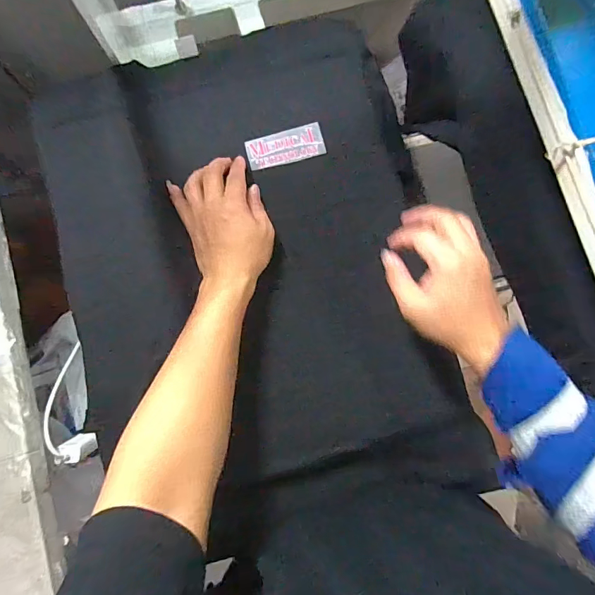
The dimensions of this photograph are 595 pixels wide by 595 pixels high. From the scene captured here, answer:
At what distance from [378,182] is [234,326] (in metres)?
0.247

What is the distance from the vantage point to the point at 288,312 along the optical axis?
0.468 m

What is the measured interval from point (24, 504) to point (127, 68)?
60.9cm

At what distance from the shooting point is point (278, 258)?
0.468 m

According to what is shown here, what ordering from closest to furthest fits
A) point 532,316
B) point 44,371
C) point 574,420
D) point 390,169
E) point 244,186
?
point 574,420
point 244,186
point 390,169
point 532,316
point 44,371

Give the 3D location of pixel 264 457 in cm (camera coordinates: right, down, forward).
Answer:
(-3.6, 17.2, 42.8)

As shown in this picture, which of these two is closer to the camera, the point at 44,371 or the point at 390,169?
the point at 390,169

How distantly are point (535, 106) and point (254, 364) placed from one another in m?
0.409

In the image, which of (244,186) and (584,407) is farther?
(244,186)

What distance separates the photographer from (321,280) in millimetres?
473

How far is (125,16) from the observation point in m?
0.637

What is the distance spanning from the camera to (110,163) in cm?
47.9

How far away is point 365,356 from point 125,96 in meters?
0.439

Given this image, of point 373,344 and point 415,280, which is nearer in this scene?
point 415,280

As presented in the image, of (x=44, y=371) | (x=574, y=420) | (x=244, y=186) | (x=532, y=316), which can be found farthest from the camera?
(x=44, y=371)

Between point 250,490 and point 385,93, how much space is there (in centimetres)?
49.6

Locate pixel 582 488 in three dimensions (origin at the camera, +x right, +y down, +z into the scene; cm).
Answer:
(21.8, 14.7, 30.5)

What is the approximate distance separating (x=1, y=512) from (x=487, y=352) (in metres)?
0.661

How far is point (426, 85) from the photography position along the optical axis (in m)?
0.586

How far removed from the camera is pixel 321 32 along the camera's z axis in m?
0.512

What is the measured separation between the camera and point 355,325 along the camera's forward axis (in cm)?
47.4

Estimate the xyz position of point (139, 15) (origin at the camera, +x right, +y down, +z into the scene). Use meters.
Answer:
(-0.253, -0.454, 0.641)

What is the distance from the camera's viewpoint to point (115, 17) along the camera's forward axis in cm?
62.7
